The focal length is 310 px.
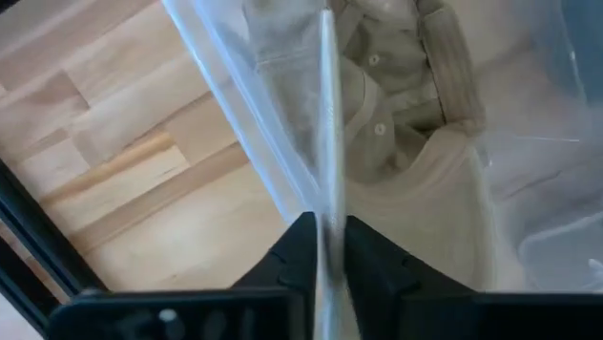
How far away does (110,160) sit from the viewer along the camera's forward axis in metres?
0.29

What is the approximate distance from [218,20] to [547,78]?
0.945 feet

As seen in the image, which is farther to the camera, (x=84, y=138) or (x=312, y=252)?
(x=84, y=138)

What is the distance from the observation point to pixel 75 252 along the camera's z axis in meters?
0.31

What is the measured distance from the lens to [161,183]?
0.30 metres

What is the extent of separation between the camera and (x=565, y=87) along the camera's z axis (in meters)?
0.27

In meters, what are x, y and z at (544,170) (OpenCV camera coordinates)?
(0.232, 0.001, 0.289)

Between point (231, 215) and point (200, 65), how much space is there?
0.462 feet

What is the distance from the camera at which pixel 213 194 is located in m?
0.30

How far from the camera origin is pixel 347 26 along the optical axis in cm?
24.3

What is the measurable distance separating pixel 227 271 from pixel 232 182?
0.10 m

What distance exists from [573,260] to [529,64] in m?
0.21

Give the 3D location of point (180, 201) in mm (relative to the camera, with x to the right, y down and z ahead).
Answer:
(-117, 31, 301)

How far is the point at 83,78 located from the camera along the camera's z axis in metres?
0.27

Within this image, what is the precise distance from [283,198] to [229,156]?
2.56 inches

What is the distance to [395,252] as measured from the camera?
7.6 cm

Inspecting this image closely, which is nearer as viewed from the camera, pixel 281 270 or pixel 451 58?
pixel 281 270

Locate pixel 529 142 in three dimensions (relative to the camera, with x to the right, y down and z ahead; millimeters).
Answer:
(212, -25, 283)

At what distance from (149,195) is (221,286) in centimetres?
12.0

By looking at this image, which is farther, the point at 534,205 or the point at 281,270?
the point at 534,205

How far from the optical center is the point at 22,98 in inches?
10.94
